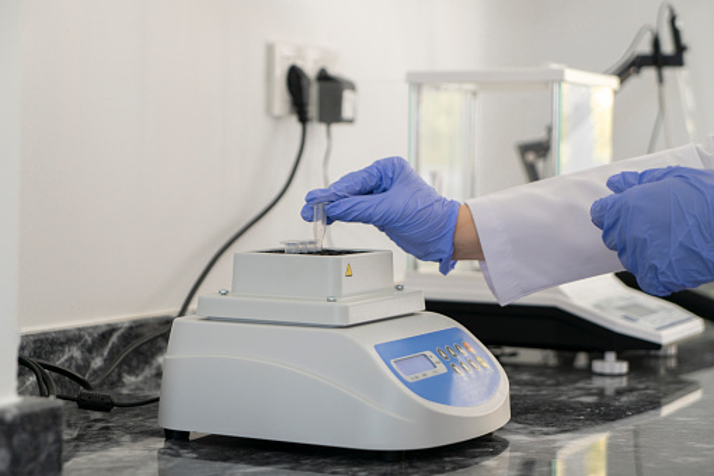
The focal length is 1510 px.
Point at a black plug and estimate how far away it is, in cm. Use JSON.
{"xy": [299, 91], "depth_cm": 168.1}
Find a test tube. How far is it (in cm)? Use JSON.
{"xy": [319, 225], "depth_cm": 127.7}
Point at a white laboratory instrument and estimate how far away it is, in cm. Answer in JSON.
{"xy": [327, 360], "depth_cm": 114.6}
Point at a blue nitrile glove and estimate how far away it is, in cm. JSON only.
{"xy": [393, 208], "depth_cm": 129.9}
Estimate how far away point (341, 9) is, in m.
1.822
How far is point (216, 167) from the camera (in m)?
1.592
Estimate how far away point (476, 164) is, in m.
1.803
